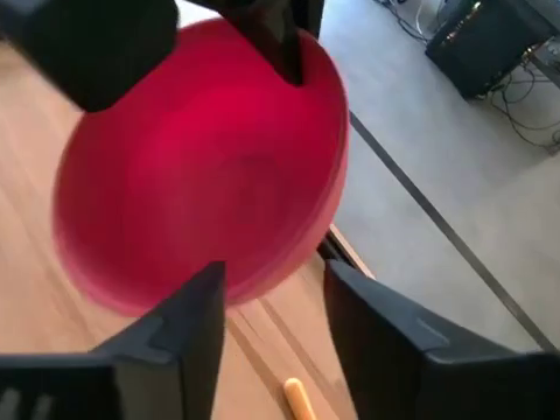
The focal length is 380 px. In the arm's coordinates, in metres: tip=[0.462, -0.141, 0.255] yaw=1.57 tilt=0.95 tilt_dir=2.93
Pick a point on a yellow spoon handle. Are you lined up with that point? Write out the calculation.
Yellow spoon handle: pixel (299, 400)
Going straight down, the gripper lands at: (168, 388)
Gap right in the image ≈ 0.121 m
Gap up in the image ≈ -0.006 m
Image right, in the arm's axes = (cos(yaw), sin(yaw)) = (cos(1.57), sin(1.57)) = (0.001, 1.000)
Image up, in the arm's axes = (-sin(yaw), cos(yaw)) = (-1.000, 0.001)
Move = gap right × image right + gap up × image up = 0.121 × (0.001, 1.000) + (-0.006) × (-1.000, 0.001) = (0.006, 0.121) m
New position = tip + move = (0.462, -0.141) + (0.006, 0.121) = (0.468, -0.020) m
Length of the move = √(0.006² + 0.121²) = 0.121 m
Lined up (within 0.02 m)? 0.121 ≥ 0.02, so no
